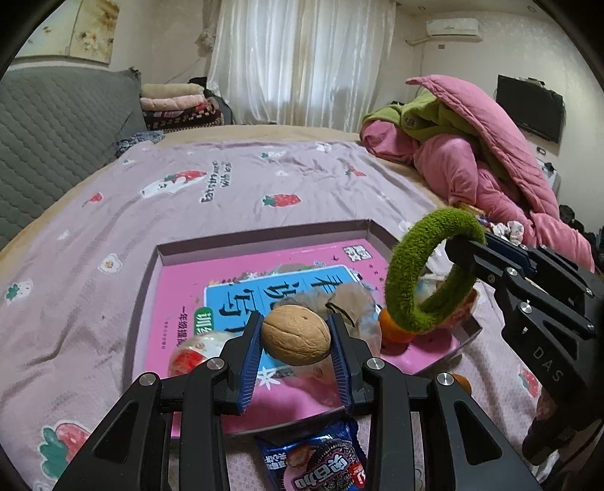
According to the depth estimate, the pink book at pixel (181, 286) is 23.9 centimeters from the camera.
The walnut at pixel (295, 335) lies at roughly 9.6 centimeters from the camera.
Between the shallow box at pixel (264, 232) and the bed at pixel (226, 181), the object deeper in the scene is the bed.
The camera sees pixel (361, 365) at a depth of 7.9 centimeters.
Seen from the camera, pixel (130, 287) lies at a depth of 22.4 centimeters.
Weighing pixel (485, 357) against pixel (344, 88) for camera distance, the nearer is pixel (485, 357).
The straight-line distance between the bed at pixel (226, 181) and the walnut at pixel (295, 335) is 46.8 centimeters.
